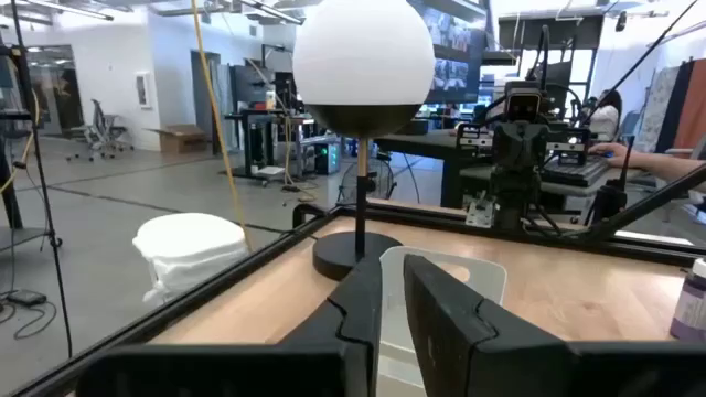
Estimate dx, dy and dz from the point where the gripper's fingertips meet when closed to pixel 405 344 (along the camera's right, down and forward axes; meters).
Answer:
(0.044, 0.135, 0.279)

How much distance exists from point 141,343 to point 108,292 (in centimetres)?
205.0

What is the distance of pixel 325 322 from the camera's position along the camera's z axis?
0.212ft

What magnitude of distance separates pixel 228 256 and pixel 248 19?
5280mm

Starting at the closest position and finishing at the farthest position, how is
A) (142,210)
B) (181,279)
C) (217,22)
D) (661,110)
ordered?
(181,279) < (142,210) < (661,110) < (217,22)

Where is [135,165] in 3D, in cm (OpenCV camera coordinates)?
(-321.8, -53.8, 517.6)

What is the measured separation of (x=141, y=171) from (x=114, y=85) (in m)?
1.822

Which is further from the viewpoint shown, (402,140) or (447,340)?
(402,140)

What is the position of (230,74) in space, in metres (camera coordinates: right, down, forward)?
(-1.829, -1.867, 5.175)

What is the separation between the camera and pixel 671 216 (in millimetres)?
3176

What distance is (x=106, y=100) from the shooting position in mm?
5735

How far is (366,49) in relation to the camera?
432mm

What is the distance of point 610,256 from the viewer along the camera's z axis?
64.1 centimetres

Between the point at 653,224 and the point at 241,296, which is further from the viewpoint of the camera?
the point at 653,224

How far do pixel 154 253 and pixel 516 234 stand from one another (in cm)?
110.5

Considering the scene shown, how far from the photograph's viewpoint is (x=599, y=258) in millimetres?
635

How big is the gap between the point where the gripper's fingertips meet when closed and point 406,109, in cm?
39.3

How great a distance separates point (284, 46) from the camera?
555.4cm

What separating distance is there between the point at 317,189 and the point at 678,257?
12.444ft

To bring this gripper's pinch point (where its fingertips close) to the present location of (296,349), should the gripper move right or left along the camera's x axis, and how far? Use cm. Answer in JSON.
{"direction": "left", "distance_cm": 1.6}

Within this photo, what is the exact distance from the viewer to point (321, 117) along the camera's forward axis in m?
0.483

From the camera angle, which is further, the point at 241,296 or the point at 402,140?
the point at 402,140

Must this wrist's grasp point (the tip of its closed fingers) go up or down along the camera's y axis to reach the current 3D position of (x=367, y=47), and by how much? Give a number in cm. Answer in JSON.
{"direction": "up", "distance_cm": 20.7}

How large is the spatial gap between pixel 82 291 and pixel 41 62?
5.405 metres

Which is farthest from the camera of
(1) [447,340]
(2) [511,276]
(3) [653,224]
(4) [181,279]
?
(3) [653,224]

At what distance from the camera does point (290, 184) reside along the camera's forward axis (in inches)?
176.75

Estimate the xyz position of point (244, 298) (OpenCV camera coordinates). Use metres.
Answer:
(-0.148, 0.127, 0.474)
